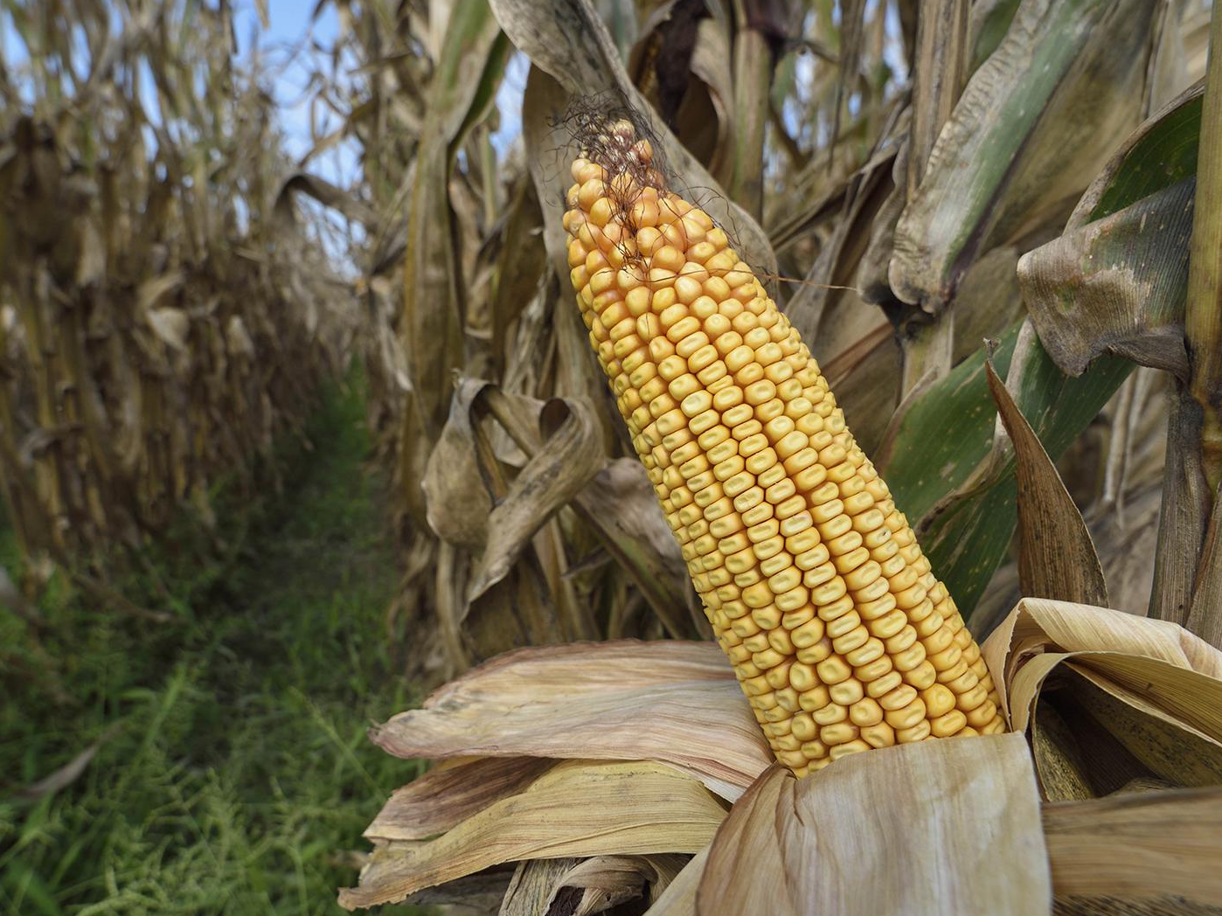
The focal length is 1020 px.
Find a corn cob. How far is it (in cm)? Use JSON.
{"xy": [763, 478], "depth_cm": 25.4}
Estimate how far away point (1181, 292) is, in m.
0.24
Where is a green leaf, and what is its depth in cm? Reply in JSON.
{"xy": [966, 445], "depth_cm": 30.4}
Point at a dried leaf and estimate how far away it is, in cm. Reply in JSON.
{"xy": [595, 711], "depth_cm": 30.5}
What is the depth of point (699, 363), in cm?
24.8
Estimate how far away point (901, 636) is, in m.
0.26
